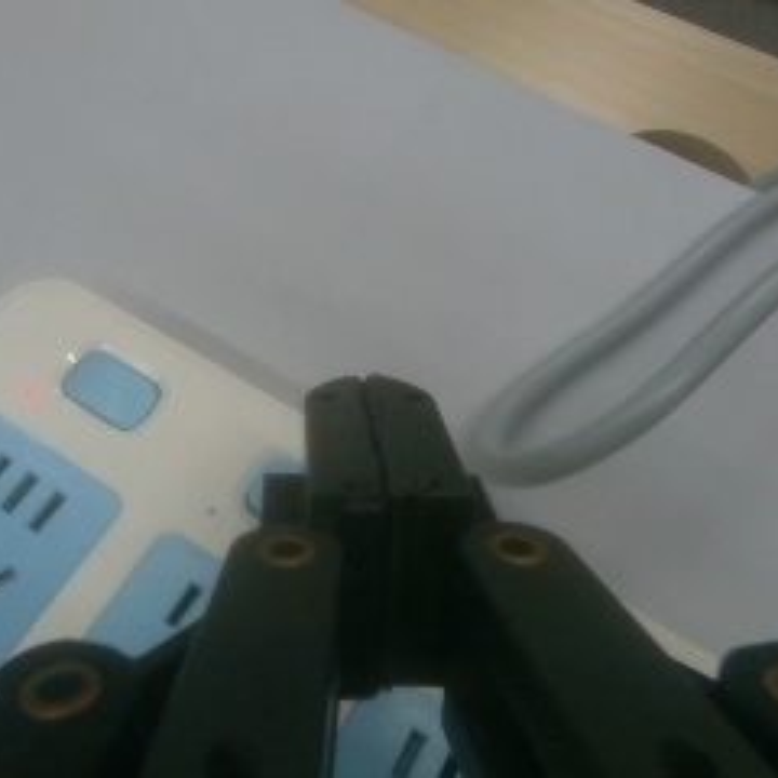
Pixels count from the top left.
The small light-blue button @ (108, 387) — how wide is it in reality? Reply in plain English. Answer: The true width of the small light-blue button @ (108, 387) is 1.1 cm.
